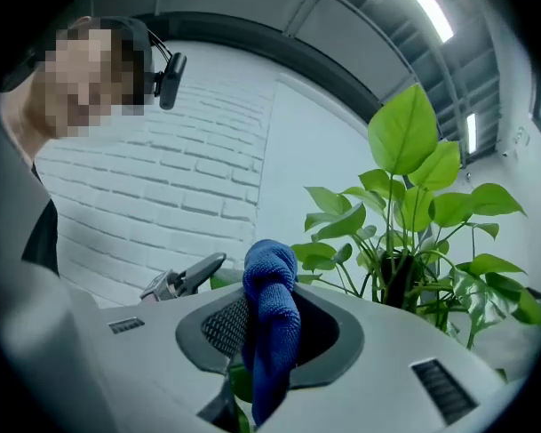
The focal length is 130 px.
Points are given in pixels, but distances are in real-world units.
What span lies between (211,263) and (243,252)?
0.679 feet

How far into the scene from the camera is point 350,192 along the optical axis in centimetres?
29.7

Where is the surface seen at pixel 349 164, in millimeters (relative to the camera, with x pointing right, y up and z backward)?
(564, 376, -840)

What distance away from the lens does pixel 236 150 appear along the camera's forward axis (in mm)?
501

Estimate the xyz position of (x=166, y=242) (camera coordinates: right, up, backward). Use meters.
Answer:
(-0.303, -0.075, -0.334)

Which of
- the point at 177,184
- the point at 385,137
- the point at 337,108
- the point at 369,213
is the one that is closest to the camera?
the point at 385,137

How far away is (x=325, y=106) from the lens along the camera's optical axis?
0.987 m

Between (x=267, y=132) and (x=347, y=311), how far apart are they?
0.715 m

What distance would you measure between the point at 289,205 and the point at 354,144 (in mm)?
1020

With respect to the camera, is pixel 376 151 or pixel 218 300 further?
pixel 376 151

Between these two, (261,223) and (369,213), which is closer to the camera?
(261,223)

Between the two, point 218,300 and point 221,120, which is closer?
point 218,300

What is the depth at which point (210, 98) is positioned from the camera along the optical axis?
1.721 ft

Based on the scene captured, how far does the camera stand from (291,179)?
1.867ft

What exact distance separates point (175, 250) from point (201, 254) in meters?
0.077

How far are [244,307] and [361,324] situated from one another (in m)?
0.071

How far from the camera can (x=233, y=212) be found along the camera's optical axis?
17.09 inches

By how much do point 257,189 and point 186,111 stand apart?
0.500m

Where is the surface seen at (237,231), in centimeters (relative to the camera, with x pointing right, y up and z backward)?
(-10.6, -4.9, -42.4)

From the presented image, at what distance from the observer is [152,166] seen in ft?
1.181

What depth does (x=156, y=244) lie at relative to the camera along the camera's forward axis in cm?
32.1

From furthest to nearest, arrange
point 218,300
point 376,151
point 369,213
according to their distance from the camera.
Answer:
1. point 369,213
2. point 376,151
3. point 218,300

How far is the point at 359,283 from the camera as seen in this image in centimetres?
57.3
